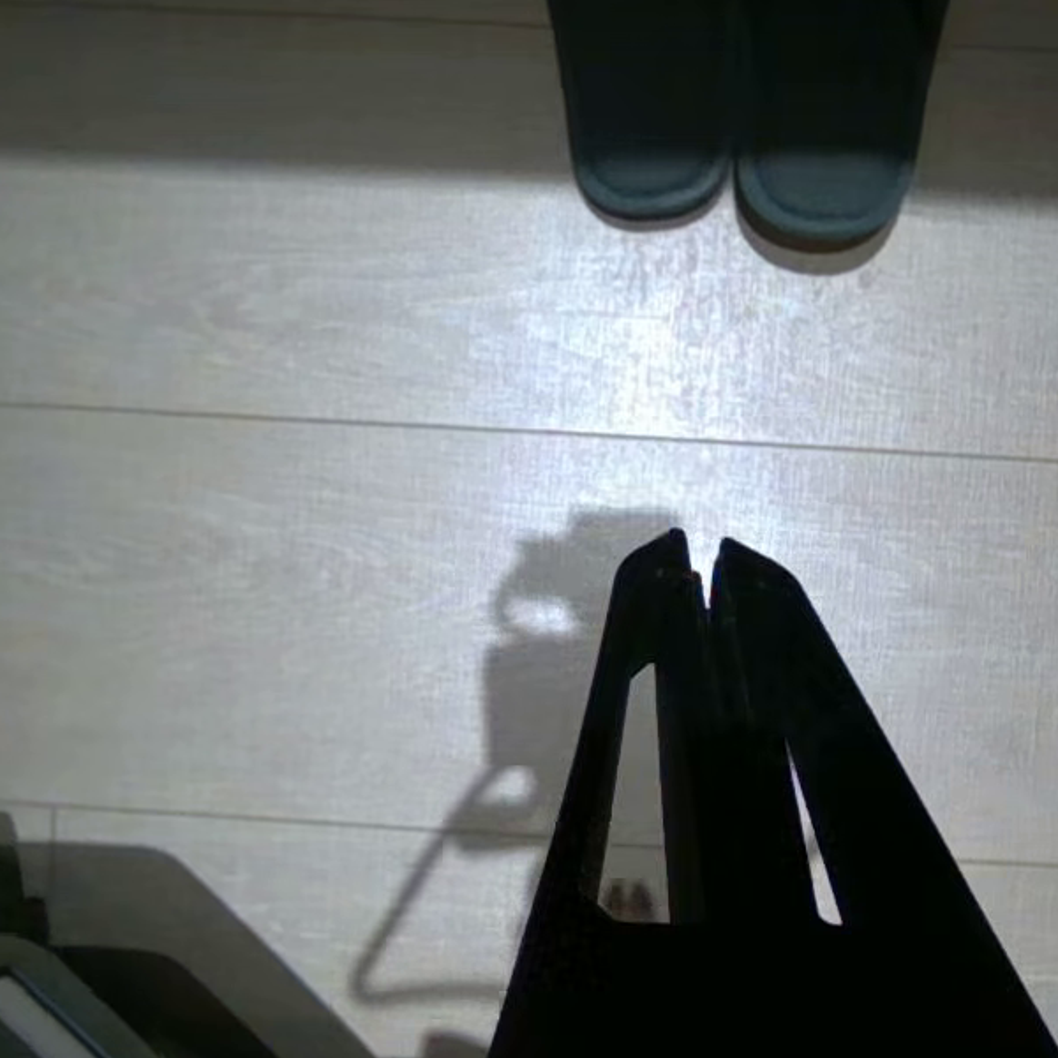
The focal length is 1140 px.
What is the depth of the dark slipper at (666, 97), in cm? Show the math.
Real span: about 7.7 cm
Opposite edges: (565, 97), (729, 97)
Apparent span = 729 - 565 = 164 px
Depth = focal length * real span / apparent span = 1140 * 7.7 / 164 = 53.5 cm
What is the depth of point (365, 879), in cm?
55.8
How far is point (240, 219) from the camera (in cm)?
55.0
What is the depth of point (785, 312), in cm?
54.7
